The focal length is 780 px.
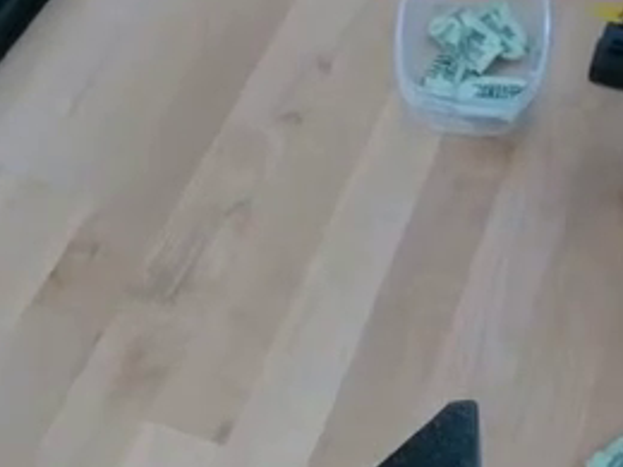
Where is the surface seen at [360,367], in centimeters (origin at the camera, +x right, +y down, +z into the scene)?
(2.9, 7.7, 44.8)

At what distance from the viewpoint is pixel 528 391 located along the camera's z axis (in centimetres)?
42.8

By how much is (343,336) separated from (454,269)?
79 millimetres

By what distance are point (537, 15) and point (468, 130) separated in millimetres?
105

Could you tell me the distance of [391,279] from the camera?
1.554 feet

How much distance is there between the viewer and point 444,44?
1.777 feet

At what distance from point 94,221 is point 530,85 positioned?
11.48 inches

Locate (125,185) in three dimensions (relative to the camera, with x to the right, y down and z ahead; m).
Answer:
(-0.111, -0.029, 0.525)

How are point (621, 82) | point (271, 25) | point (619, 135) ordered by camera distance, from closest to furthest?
point (621, 82)
point (619, 135)
point (271, 25)

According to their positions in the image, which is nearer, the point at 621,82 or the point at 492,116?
the point at 621,82

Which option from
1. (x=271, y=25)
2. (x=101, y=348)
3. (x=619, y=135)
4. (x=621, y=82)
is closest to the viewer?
(x=621, y=82)

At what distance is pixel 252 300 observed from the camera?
0.476 m

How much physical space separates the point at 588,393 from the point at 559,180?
0.482 ft

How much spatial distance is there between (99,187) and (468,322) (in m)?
0.244

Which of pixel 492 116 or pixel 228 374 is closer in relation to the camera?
pixel 228 374

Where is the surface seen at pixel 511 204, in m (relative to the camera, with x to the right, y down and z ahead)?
(0.128, -0.019, 0.489)

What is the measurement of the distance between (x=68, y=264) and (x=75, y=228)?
0.079 ft

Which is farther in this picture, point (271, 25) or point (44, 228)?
point (271, 25)

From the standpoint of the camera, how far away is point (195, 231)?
1.652ft

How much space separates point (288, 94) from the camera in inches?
21.60

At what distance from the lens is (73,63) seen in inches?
22.69

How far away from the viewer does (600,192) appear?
487 millimetres

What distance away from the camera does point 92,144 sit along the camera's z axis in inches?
21.32
